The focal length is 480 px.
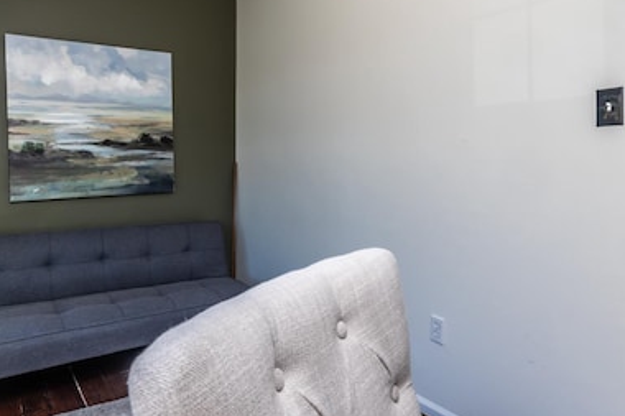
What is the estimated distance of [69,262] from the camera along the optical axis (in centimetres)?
293

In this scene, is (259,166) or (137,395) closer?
(137,395)

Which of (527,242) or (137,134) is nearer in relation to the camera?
(527,242)

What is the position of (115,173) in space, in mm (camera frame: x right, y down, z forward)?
(-1304, -235, 3176)

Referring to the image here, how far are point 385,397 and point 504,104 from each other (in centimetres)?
140

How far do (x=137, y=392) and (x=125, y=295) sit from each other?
256cm

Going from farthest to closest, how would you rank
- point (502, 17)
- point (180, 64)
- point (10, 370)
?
point (180, 64)
point (10, 370)
point (502, 17)

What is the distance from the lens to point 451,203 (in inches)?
81.5

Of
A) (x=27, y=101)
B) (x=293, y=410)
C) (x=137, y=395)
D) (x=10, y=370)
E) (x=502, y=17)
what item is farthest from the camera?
(x=27, y=101)

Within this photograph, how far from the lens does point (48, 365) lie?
235 cm

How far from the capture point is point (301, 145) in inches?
117

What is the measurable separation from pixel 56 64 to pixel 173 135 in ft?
2.78

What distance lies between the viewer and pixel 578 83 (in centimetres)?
162

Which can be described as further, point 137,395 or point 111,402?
point 111,402

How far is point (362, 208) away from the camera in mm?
2531

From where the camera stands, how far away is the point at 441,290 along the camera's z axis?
7.06ft

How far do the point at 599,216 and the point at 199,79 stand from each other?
2.74 m

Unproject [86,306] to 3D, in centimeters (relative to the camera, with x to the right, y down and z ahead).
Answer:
(-123, 53, 265)

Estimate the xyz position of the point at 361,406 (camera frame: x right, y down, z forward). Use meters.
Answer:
(0.07, 0.29, 0.74)

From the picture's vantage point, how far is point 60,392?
2.54 m

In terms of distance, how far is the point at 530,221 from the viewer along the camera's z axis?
1802 millimetres

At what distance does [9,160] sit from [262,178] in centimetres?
155

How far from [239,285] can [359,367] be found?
2450mm
